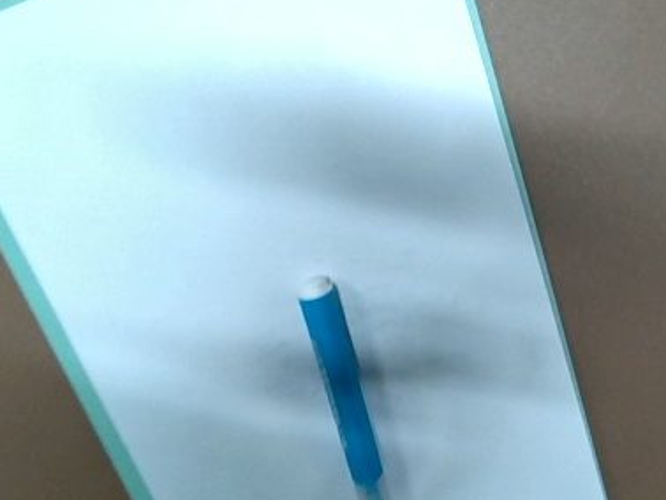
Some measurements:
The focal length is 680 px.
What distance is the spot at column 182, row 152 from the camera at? About 29.2 centimeters
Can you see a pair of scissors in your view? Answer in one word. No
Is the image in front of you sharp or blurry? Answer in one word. Blurry
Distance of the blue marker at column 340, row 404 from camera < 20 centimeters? No
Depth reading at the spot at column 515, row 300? About 29.0 centimeters
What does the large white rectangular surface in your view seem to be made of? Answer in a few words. Probably paper
